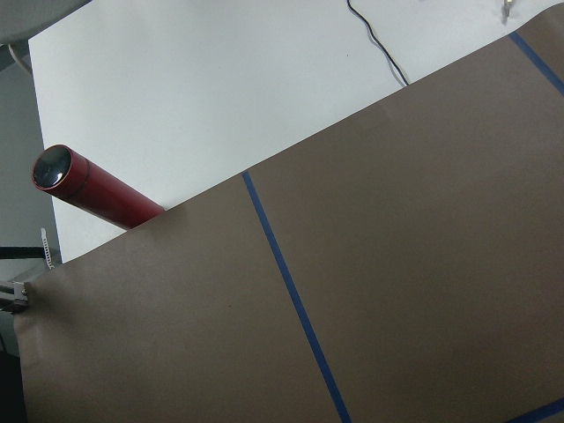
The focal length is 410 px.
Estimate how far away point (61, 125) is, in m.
0.86
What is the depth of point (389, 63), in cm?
69.5
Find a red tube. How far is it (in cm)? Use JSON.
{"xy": [63, 174], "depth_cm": 51.0}
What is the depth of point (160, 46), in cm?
85.8
